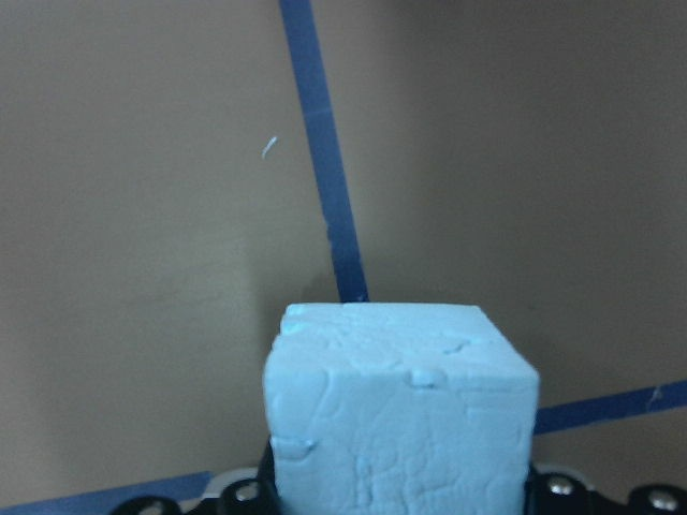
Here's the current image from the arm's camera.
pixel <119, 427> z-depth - 181 mm.
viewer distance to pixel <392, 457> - 116 mm.
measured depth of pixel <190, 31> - 161 mm.
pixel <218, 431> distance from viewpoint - 182 mm.
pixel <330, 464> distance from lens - 116 mm.
